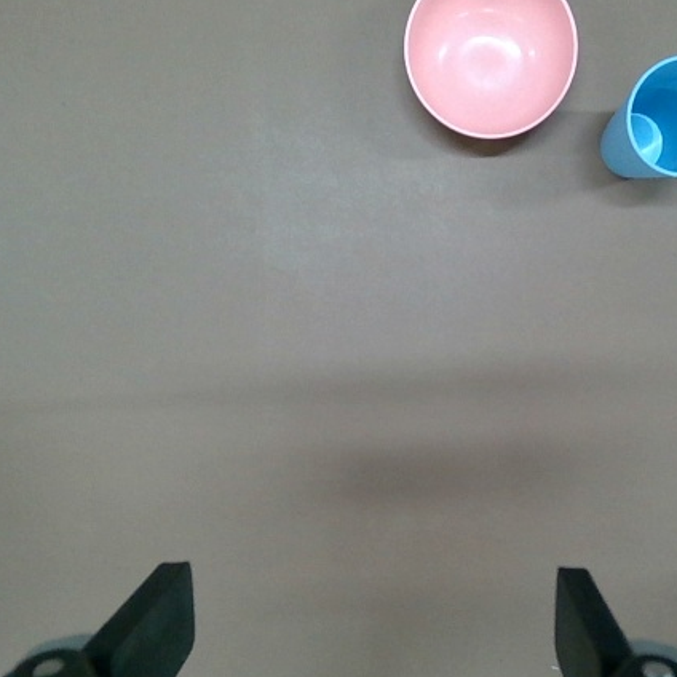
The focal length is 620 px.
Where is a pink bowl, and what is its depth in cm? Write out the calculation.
Position in the image: (489, 48)
Opposite edges: (404, 54), (577, 54)
Span in pixels = 577 - 404 = 173 px
Real span ≈ 13.5 cm
Depth = focal length · real span / span in pixels = 620 · 13.5 / 173 = 48.4 cm
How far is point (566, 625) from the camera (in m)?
0.137
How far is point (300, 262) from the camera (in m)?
0.549
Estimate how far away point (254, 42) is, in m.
0.523
